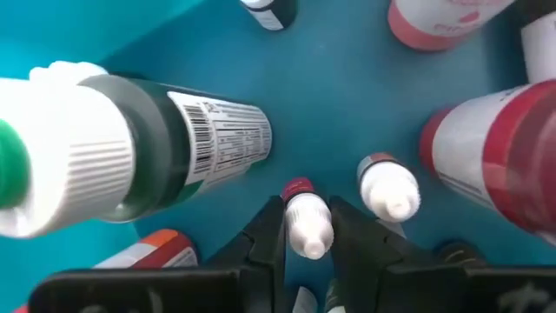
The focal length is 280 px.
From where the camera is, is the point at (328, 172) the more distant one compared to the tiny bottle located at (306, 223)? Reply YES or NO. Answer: YES.
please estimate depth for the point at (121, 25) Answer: Around 13.3 cm.
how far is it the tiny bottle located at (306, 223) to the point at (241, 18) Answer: Around 9.8 cm.
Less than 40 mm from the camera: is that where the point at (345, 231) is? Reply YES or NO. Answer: NO.
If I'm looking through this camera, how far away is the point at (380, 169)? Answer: Around 8.9 cm.
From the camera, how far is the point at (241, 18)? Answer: Around 12.9 cm.
